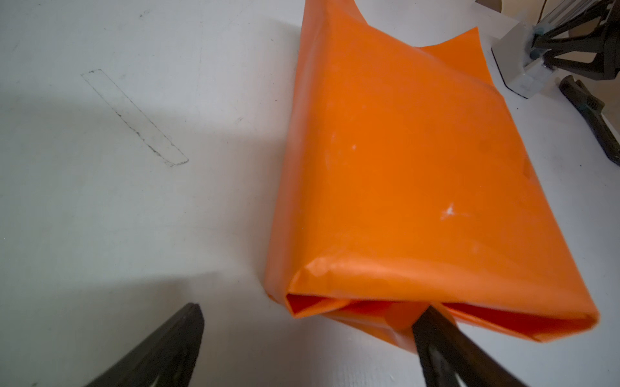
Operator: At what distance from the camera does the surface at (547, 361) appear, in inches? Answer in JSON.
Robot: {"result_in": 6.5}
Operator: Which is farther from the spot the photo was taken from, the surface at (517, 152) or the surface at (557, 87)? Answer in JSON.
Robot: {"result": "surface at (557, 87)"}
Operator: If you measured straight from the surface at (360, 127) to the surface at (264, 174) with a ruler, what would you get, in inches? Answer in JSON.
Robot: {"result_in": 3.0}
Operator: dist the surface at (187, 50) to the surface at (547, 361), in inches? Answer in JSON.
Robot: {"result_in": 14.4}
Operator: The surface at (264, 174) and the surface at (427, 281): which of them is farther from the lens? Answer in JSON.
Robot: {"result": "surface at (264, 174)"}
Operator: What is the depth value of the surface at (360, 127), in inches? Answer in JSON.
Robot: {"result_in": 4.1}
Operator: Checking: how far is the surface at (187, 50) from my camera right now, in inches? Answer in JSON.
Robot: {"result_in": 7.0}
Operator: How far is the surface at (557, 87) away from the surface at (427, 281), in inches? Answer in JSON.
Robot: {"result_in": 23.4}
